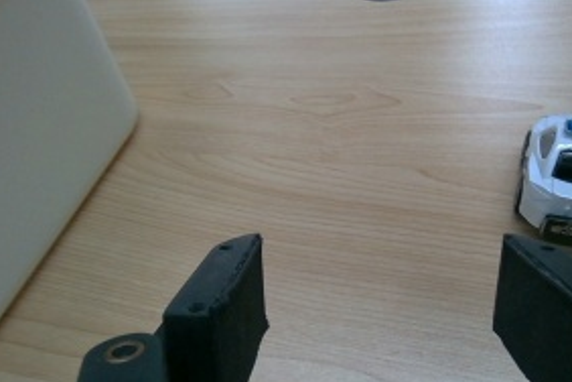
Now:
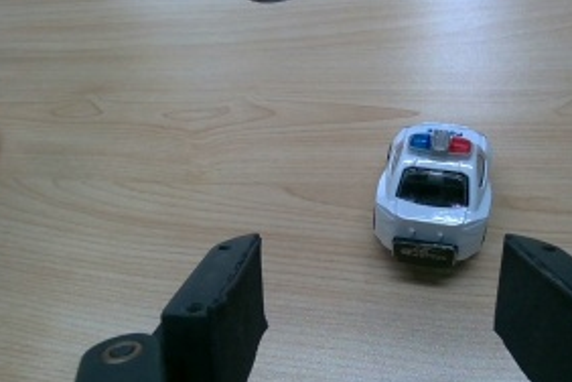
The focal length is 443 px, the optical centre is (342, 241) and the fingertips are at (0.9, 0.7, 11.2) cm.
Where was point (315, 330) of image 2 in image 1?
[467, 298]
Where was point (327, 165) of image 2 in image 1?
[458, 151]
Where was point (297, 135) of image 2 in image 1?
[424, 122]
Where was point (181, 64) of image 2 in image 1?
[303, 54]
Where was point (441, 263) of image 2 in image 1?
out of view
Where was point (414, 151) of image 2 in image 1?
[571, 135]
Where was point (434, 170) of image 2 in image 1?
out of view
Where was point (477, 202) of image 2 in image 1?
out of view
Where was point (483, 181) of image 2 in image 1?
out of view
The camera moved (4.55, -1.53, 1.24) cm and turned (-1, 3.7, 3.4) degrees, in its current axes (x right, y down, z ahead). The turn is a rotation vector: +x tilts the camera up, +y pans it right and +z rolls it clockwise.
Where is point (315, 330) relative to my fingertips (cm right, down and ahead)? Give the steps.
Same point in image 1: (467, 298)
Lens distortion: small
With the camera's turn undone = (467, 298) rotated by (1, -3.7, -3.4) degrees = (439, 283)
Parallax in x = 439 - 315 = 124 px
Pixels from centre = 439 - 342 = 97 px
Depth = (focal length * move right - pixels from centre * move ahead) / parallax = (443 * 4.55 - 97 * 1.24) / 124 = (2015.65 - 120.28) / 124 = 1895.37 / 124 = 15.3 cm
Right of the camera = (x - centre x) * depth / focal length = (315 - 342) * 15.3 / 443 = -0.9 cm
Down from the camera = (y - centre y) * depth / focal length = (330 - 241) * 15.3 / 443 = 3.1 cm
From the fingertips = (right, down, depth) - fingertips = (-0.9, 3.1, 15.3) - (0.9, 0.7, 11.2) = (-1.8, 2.4, 4.1) cm
If I closed now, would that point be between the fingertips? no
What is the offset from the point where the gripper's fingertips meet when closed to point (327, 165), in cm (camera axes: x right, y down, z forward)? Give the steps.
Same point in image 1: (458, 151)
Lens distortion: small
With the camera's turn undone = (458, 151) rotated by (1, -3.7, -3.4) degrees = (423, 138)
Parallax in x = 423 - 327 = 96 px
Pixels from centre = 423 - 342 = 81 px
Depth = (focal length * move right - pixels from centre * move ahead) / parallax = (443 * 4.55 - 81 * 1.24) / 96 = (2015.65 - 100.44) / 96 = 1915.21 / 96 = 20.0 cm
Right of the camera = (x - centre x) * depth / focal length = (327 - 342) * 20.0 / 443 = -0.7 cm
Down from the camera = (y - centre y) * depth / focal length = (165 - 241) * 20.0 / 443 = -3.4 cm
From the fingertips = (right, down, depth) - fingertips = (-0.7, -3.4, 20.0) - (0.9, 0.7, 11.2) = (-1.6, -4.1, 8.8) cm
If I closed now, would that point be between the fingertips? no
